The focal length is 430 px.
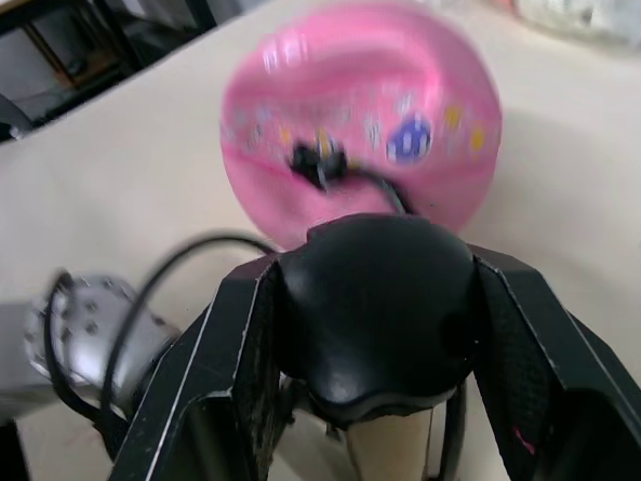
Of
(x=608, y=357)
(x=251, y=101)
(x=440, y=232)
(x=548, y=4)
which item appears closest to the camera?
(x=608, y=357)

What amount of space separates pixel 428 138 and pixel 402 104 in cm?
2.4

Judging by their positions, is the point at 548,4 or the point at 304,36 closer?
the point at 304,36

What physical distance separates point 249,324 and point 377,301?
0.023 metres

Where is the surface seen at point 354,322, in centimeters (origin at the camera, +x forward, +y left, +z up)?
(7.3, -0.6, -1.4)

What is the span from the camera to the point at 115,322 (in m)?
0.212

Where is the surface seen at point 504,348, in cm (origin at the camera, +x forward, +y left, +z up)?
(7.1, -3.2, -1.9)

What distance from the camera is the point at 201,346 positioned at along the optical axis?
0.208 ft

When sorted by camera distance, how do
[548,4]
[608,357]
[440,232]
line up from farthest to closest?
[548,4] → [440,232] → [608,357]

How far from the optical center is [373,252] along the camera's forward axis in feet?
0.265

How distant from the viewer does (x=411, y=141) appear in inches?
8.29

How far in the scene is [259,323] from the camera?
0.072 metres

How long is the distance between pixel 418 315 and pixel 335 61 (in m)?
0.192

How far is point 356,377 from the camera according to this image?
0.069 meters

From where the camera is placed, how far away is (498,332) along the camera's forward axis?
74 millimetres

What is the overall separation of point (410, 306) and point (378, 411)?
0.73 inches

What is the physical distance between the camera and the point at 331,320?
74mm

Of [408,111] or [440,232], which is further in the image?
[408,111]

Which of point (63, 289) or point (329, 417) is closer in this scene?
point (329, 417)

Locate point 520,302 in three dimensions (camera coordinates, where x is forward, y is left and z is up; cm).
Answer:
(6.8, -3.3, -1.0)

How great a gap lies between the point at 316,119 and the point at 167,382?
216mm

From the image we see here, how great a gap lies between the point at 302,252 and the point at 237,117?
211mm

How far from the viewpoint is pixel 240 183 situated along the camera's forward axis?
273 millimetres
